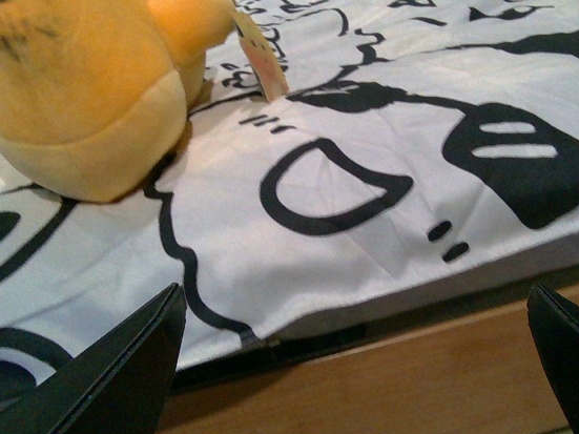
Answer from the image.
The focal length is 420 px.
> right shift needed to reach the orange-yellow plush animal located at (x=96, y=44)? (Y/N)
N
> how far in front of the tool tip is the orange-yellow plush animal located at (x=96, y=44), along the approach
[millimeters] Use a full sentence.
Counting only the direction the gripper points, the orange-yellow plush animal located at (x=96, y=44) is ahead of the jaw tips by 132 millimeters.
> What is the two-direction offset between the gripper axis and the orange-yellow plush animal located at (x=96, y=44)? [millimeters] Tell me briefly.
You'd move 114 millimeters to the left and 38 millimeters up.
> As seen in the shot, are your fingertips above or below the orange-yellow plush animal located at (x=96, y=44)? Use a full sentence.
In the shot, the fingertips are below the orange-yellow plush animal located at (x=96, y=44).
